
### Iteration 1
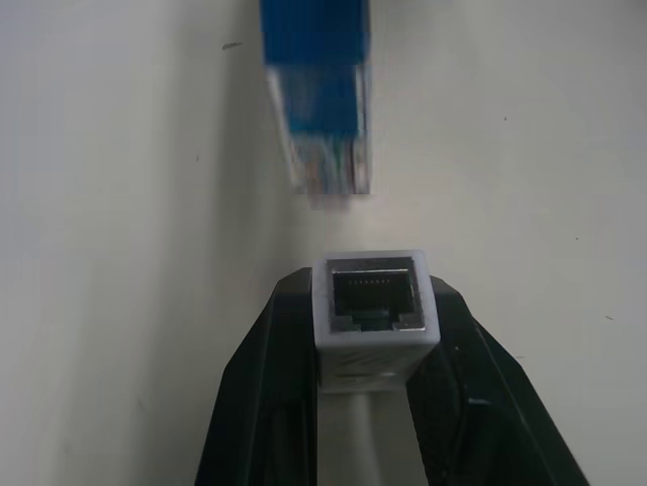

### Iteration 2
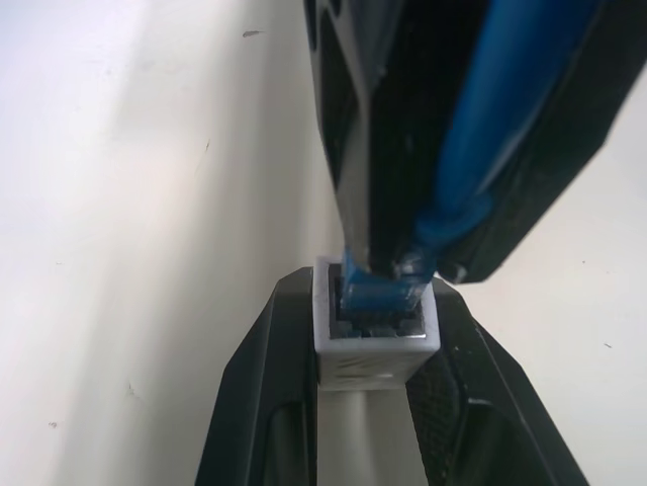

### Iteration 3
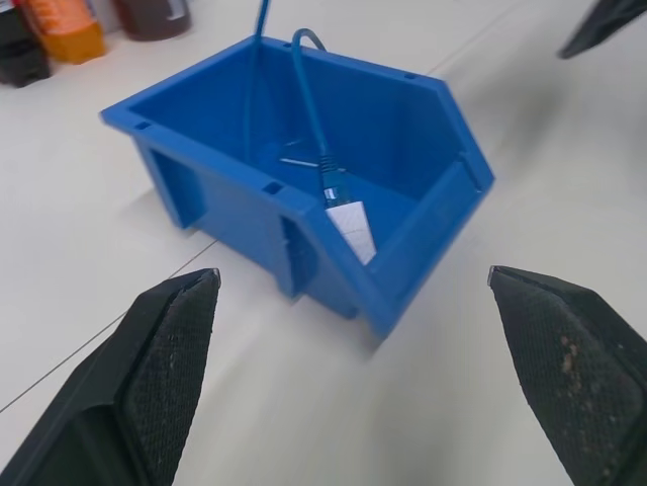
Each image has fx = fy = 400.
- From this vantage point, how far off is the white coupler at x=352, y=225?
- The camera is 216mm from the white coupler at x=352, y=225.
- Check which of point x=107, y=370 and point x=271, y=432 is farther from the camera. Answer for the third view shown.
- Point x=271, y=432 is further away.
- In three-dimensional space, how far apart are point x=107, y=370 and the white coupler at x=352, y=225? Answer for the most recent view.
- It comes to 165mm.
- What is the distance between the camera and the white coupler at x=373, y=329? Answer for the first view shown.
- Around 68mm.
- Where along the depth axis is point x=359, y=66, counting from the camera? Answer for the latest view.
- The depth is 235mm.
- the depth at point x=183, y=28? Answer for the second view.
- Close to 148mm.
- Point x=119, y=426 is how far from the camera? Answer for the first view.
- The camera is 96mm from point x=119, y=426.
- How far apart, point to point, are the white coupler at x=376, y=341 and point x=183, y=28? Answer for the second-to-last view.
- 142mm or so.
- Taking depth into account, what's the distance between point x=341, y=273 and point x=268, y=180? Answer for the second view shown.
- About 62mm, straight-line.
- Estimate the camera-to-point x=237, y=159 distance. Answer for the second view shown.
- 127mm.
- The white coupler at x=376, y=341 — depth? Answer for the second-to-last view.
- Roughly 66mm.
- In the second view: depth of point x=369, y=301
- Point x=369, y=301 sits about 63mm away.
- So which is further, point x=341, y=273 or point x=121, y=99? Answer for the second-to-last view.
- Point x=121, y=99, I'd say.
